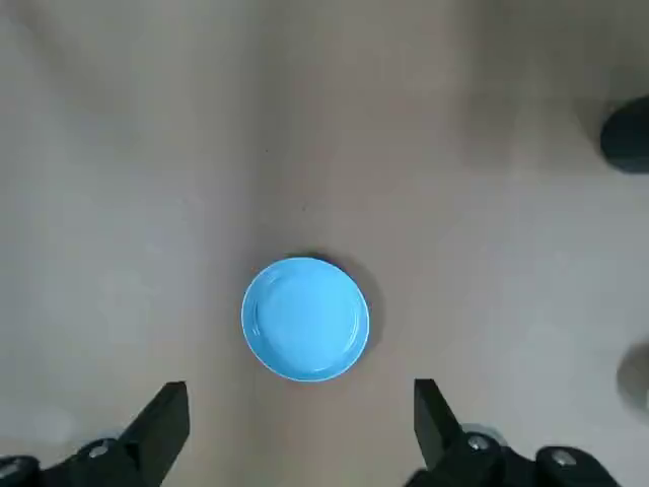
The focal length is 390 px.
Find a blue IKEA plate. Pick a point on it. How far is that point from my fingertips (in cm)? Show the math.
Where the fingertips would meet: pixel (304, 382), depth ≈ 15.6 cm
Blue IKEA plate: pixel (305, 315), depth ≈ 61.5 cm
Forward = object depth - fingertip depth = 61.5 - 15.6 = 45.9 cm
Right of the fingertips ≈ -2.3 cm
Down from the fingertips ≈ 5.4 cm
Total distance = sqrt(forward^2 + right^2 + down^2) = sqrt(45.9^2 + (-2.3)^2 + 5.4^2) = 46.3 cm
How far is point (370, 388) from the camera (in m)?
0.622
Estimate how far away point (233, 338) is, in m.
0.646
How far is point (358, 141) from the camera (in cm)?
56.5
